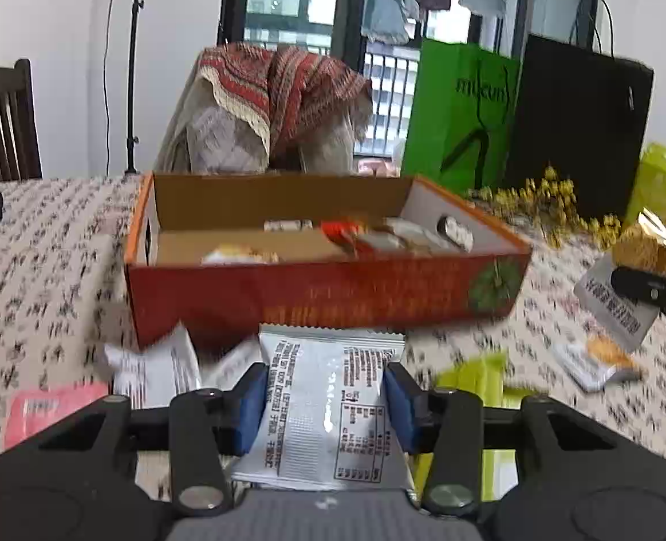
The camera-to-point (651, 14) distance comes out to 1.87 meters.
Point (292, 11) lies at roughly 1.94 meters from the camera.
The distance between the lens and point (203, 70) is 1.09 meters.
